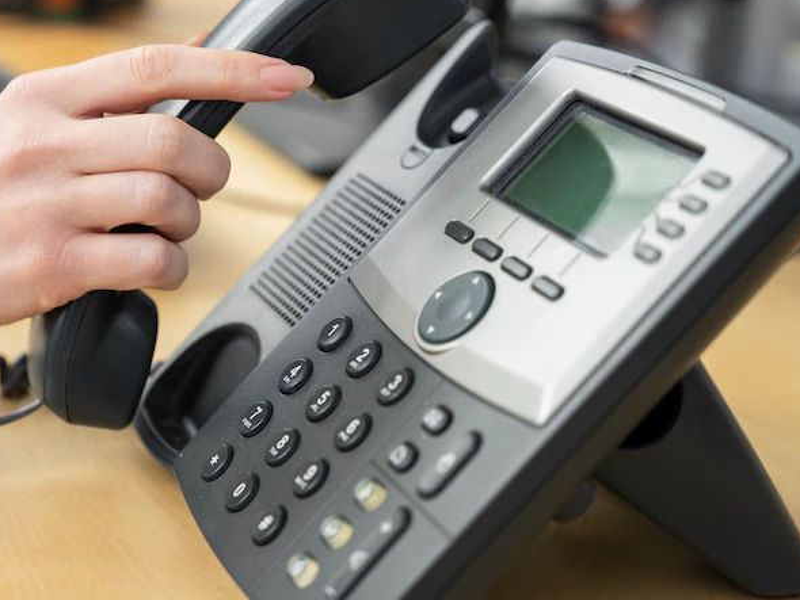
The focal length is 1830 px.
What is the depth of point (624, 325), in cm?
49.1
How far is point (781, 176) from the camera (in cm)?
48.8
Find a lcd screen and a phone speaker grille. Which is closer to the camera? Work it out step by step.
Lcd screen: pixel (594, 178), depth ≈ 53.3 cm
Phone speaker grille: pixel (327, 248), depth ≈ 61.5 cm
Depths: 53.3 < 61.5
Closer: lcd screen
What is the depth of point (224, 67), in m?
0.58
